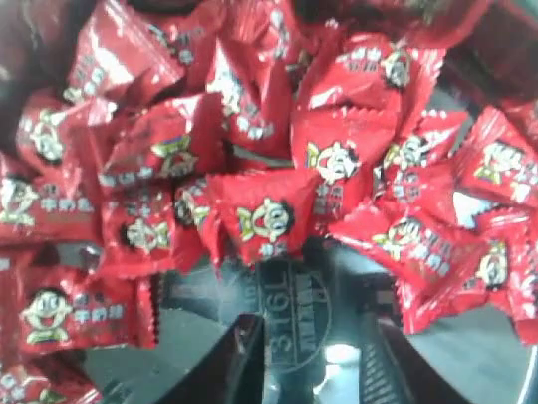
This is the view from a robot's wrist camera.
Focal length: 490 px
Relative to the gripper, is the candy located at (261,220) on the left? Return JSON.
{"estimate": true}
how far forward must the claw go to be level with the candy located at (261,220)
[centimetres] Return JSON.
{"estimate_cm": 2.7}
